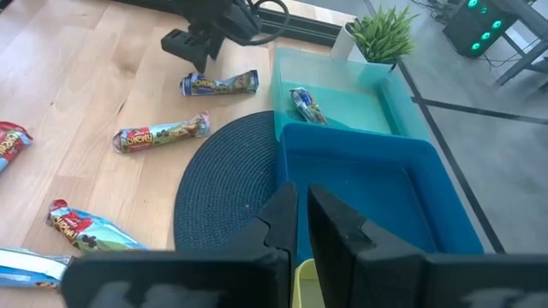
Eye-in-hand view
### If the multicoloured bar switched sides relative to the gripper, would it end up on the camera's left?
no

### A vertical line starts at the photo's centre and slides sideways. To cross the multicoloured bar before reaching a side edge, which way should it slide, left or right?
left

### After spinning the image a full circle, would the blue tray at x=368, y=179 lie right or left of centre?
right

